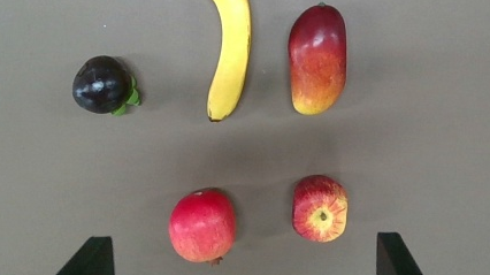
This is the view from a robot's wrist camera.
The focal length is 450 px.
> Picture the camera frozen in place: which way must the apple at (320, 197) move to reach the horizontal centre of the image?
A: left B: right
A
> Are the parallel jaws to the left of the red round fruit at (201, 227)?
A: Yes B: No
B
